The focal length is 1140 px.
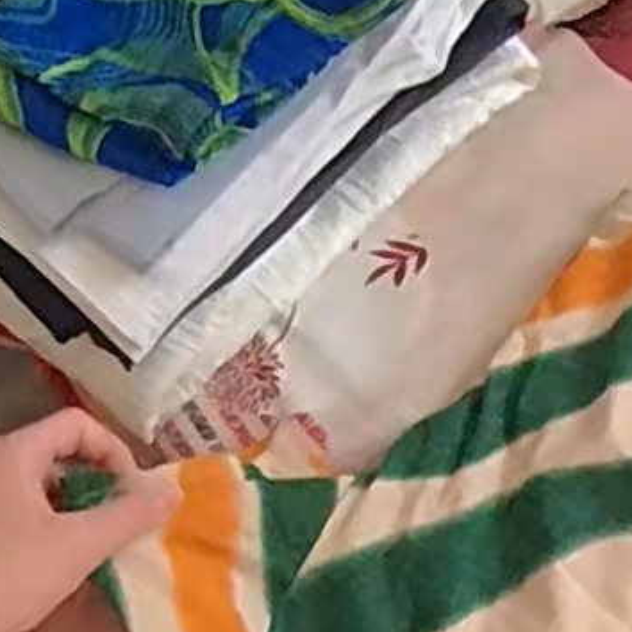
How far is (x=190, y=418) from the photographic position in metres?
0.68

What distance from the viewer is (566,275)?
0.70 metres

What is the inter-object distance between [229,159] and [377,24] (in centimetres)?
11.7

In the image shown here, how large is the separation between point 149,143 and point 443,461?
0.23 metres

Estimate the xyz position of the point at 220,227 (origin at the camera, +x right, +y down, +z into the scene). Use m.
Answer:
(-0.052, -0.049, 0.616)

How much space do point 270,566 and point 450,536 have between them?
3.91 inches

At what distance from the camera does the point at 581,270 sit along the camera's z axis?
703mm

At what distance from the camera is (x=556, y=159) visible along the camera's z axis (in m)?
0.75

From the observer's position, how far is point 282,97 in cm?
60.9

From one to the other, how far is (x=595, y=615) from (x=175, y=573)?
0.23m

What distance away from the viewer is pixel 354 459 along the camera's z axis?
25.60 inches

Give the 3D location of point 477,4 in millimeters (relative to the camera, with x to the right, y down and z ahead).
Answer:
(97, -187, 671)

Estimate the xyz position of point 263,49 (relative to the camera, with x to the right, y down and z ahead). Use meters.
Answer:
(-0.028, -0.141, 0.589)

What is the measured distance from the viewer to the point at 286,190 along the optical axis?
2.076ft

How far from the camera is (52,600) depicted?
49.5cm

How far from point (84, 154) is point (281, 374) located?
181 millimetres

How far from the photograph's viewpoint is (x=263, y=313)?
0.69m
